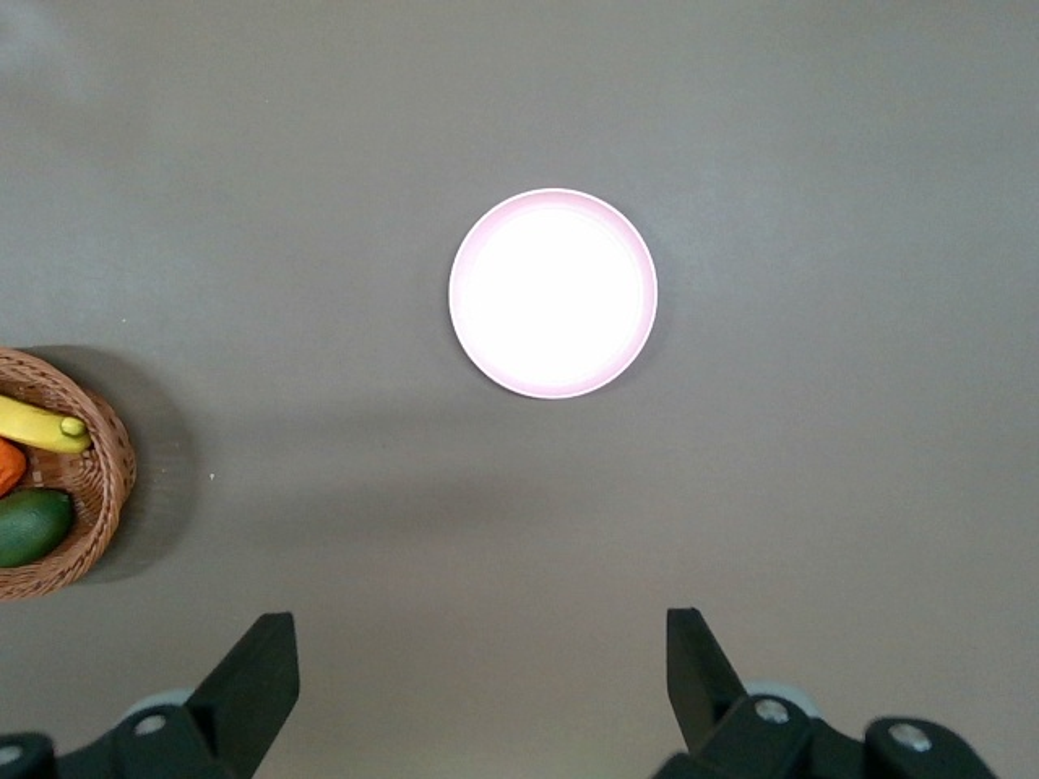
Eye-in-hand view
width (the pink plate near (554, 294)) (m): 0.195
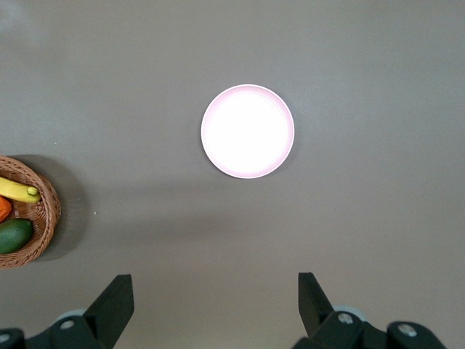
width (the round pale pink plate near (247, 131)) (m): 0.196
